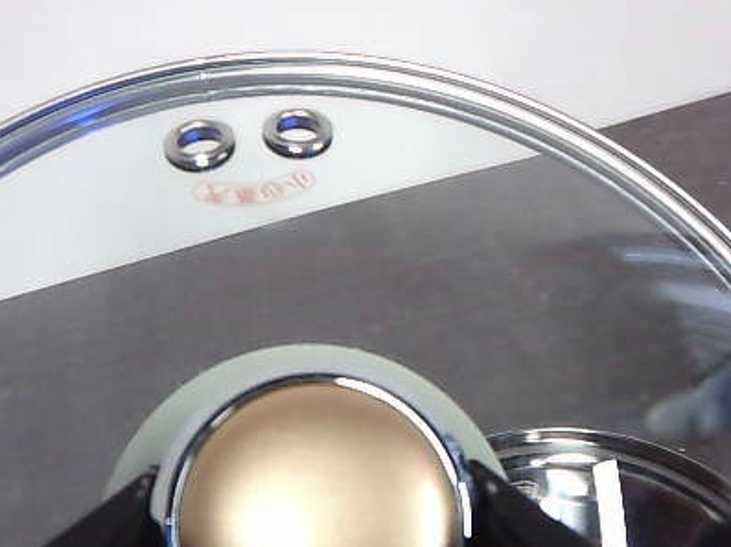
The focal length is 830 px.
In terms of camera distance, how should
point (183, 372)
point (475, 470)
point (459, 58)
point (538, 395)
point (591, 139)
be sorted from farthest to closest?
point (459, 58)
point (183, 372)
point (538, 395)
point (591, 139)
point (475, 470)

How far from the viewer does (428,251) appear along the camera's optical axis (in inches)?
33.53

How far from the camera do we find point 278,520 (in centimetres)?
10.3

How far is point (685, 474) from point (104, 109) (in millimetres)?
352

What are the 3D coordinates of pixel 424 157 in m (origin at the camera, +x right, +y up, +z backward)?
(0.063, 0.125, -0.921)

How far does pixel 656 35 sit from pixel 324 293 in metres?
0.45

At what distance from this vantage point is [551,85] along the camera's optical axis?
907 millimetres

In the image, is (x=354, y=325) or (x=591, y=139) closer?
(x=591, y=139)

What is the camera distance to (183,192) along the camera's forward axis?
861 millimetres

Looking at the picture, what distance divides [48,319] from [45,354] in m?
0.05

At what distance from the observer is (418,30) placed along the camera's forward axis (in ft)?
2.71

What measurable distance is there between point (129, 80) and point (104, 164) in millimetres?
660

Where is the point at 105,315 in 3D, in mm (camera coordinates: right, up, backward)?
(-263, -43, -832)

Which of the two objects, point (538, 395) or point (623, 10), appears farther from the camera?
point (623, 10)

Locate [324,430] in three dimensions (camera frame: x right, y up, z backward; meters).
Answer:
(-0.005, -0.021, -0.109)

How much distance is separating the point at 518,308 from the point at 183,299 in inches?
13.03

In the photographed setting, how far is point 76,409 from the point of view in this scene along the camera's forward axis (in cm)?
73.8

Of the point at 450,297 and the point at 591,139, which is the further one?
the point at 450,297

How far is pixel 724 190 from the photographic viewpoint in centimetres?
87.4

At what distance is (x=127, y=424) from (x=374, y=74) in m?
0.58

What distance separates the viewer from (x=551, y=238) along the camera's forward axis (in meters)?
0.84

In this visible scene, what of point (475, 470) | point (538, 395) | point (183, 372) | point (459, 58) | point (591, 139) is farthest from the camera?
point (459, 58)

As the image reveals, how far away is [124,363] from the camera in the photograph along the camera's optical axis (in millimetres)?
777
